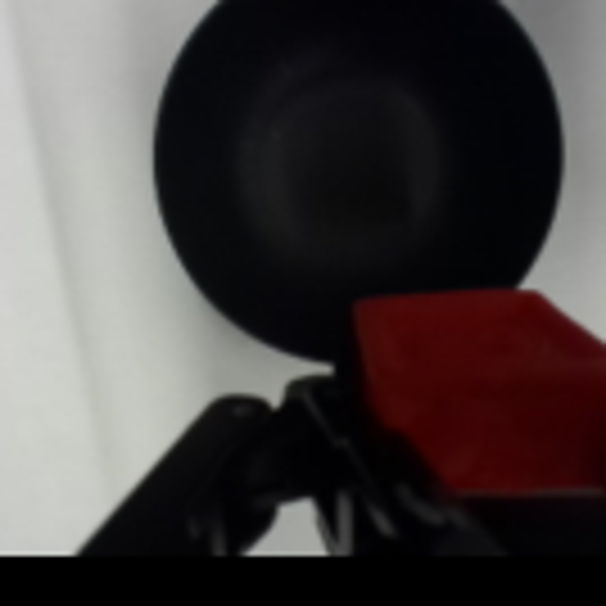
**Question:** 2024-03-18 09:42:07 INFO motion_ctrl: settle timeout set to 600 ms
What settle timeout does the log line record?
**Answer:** The log line records a settle timeout of 600 ms.

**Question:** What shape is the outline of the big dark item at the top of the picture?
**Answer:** Round

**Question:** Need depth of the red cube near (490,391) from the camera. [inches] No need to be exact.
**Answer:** 4 in

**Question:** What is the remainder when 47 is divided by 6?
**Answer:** The remainder is 5, since 6 times 7 is 42.

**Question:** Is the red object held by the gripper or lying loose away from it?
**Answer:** Held by the gripper

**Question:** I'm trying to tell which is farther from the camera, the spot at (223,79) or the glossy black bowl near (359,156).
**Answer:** the glossy black bowl near (359,156)

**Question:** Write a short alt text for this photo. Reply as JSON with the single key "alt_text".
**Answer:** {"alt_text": "A robot gripper with a red block beside a round black bowl on a pale surface"}

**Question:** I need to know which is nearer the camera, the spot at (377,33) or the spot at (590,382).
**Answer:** the spot at (590,382)

